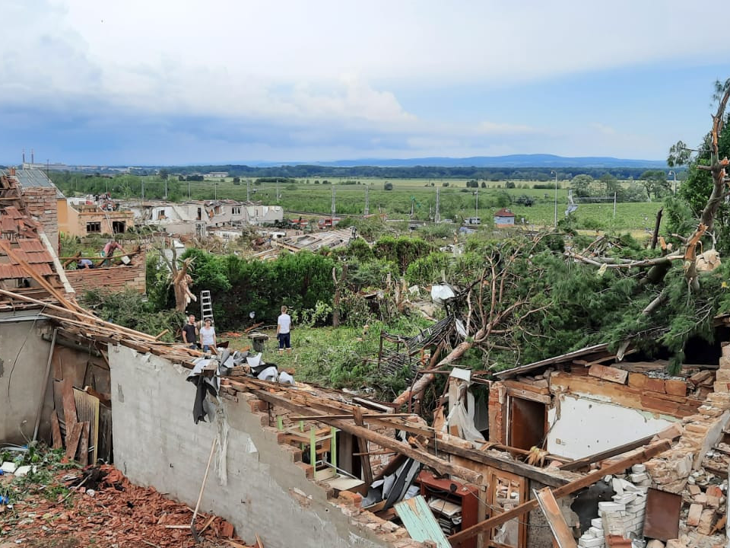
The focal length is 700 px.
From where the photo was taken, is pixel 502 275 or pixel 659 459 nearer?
pixel 659 459

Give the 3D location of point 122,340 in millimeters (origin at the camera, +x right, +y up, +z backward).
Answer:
(-3873, -1064, -11153)

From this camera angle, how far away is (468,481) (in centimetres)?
751

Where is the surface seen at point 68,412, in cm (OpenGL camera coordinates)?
(-547, -256, -1287)

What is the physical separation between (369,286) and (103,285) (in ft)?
35.0

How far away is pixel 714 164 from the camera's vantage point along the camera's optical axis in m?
9.11

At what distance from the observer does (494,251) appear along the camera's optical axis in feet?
48.2

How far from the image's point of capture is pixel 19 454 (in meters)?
12.7

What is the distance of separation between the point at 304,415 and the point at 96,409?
5.53 meters

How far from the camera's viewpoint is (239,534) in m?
9.34

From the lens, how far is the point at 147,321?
17835 mm

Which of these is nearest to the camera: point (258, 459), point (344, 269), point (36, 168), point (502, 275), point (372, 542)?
point (372, 542)

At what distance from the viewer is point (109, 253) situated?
20.3 m

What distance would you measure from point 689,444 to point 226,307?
19026mm

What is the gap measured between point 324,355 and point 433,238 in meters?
31.2

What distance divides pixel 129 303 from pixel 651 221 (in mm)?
42957

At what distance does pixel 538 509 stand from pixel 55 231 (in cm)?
1616

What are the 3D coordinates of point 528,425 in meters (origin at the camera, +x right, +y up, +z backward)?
(2.83, -2.62, -12.16)

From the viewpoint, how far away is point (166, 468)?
1059 cm

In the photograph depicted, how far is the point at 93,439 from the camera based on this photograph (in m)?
12.4

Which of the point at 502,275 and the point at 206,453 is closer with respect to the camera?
the point at 206,453

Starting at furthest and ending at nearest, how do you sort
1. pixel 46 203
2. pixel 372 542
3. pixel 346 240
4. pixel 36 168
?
pixel 36 168 > pixel 346 240 > pixel 46 203 > pixel 372 542

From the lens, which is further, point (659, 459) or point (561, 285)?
point (561, 285)
